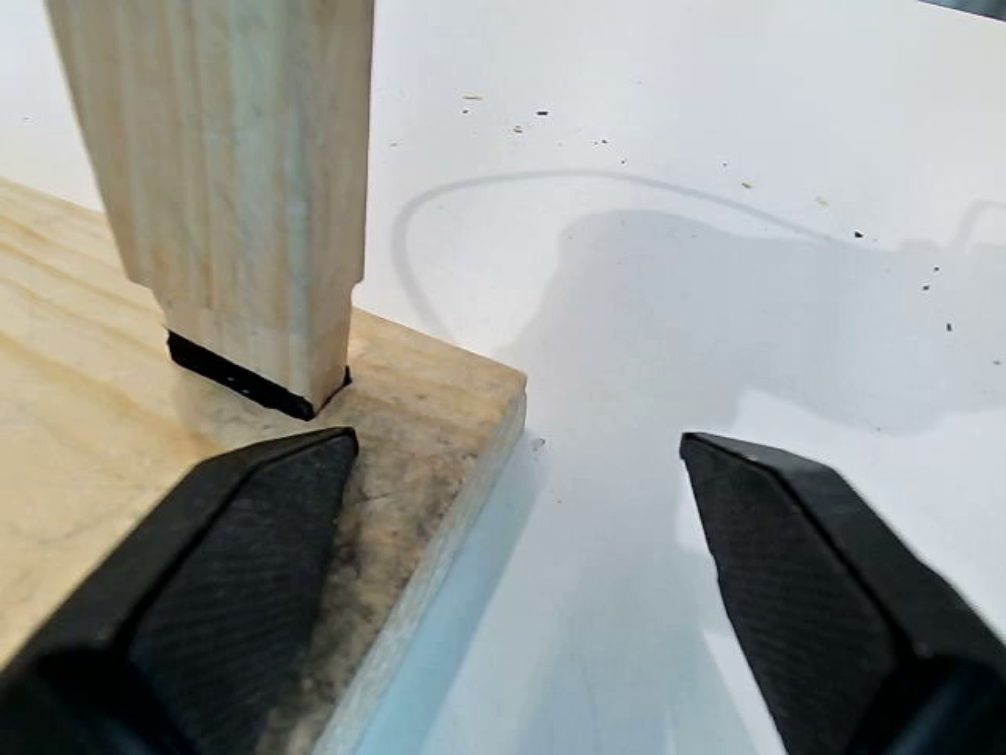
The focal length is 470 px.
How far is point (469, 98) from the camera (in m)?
0.241
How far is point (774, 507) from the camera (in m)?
0.067
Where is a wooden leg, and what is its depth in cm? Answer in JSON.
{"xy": [225, 109], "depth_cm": 7.0}
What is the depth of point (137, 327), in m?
0.122
